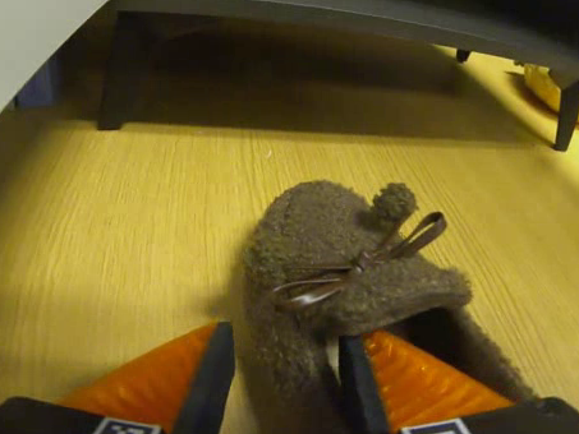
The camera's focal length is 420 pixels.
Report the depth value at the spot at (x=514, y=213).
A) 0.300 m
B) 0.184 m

A) 0.300 m

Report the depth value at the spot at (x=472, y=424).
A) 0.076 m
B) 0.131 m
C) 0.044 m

A) 0.076 m

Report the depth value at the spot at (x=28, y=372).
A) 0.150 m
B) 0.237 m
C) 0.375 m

A) 0.150 m

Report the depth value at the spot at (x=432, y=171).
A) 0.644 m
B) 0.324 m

B) 0.324 m

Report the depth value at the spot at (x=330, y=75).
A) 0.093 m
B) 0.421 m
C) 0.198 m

B) 0.421 m

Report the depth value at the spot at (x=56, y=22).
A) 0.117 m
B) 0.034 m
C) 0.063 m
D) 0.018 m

A) 0.117 m

